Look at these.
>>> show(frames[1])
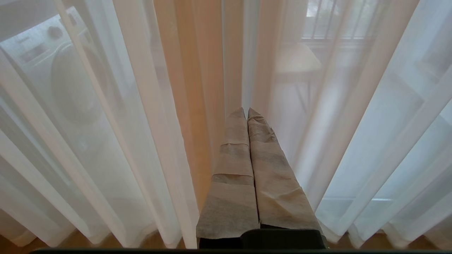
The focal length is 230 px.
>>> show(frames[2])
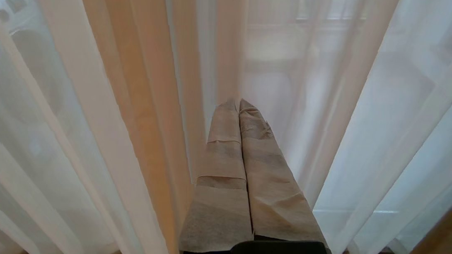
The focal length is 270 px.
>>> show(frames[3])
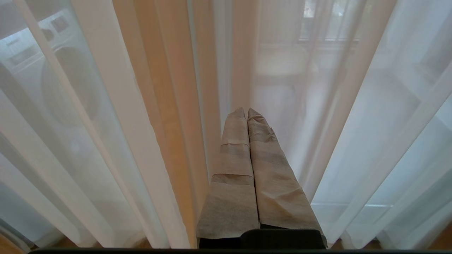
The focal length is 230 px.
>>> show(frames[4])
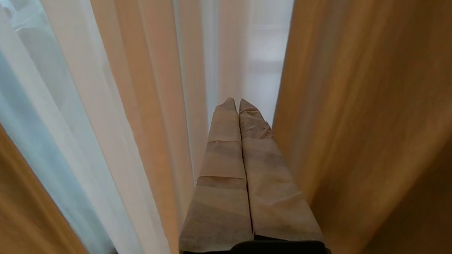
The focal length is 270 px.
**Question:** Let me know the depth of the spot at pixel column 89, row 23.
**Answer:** 49.2 centimeters.

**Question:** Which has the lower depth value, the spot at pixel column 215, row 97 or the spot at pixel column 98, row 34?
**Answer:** The spot at pixel column 98, row 34.

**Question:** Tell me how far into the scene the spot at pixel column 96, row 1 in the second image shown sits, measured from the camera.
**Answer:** 46.5 centimeters.

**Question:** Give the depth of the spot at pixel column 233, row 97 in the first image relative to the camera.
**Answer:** 60.8 centimeters.

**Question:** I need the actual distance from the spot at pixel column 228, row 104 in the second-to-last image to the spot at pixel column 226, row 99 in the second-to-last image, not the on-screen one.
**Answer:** 1.8 centimeters.

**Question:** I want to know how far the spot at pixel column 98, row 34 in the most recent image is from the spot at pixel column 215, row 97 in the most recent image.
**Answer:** 28.2 centimeters.

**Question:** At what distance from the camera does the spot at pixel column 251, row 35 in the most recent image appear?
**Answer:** 55.7 centimeters.

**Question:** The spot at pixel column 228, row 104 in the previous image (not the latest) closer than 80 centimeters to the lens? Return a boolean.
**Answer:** True

